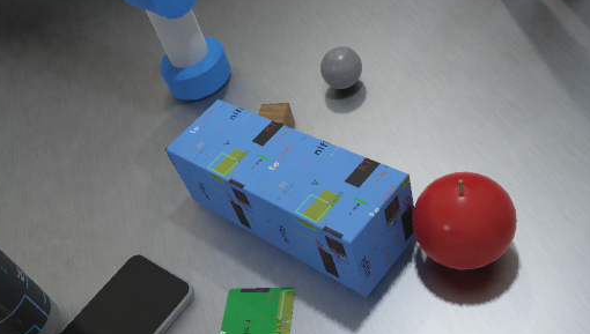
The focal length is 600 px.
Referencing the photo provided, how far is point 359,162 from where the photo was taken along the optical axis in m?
0.433

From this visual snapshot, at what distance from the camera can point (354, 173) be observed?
42.6 centimetres

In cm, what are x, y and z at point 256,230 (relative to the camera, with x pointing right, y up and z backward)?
(-3.2, -5.2, -48.9)

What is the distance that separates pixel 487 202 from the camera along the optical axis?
1.291 feet

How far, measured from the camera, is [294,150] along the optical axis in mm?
457

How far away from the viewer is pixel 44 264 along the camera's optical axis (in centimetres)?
53.6

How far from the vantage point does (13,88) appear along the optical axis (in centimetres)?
76.7

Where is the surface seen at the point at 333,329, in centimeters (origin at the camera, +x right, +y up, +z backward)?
(2.7, -11.5, -42.2)

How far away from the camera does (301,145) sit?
459 millimetres

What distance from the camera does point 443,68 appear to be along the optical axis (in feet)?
1.911
